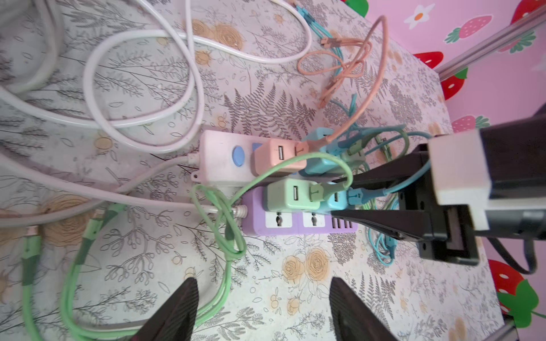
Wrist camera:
tcp to the purple power strip at pixel [254, 208] along the approach axis, how far
Use centimeters.
Answer: approx. 10.2 cm
How far across, left or right, is the purple power strip at pixel [254, 208] from the jaws (centimeters)?
Answer: left by 0.9 cm
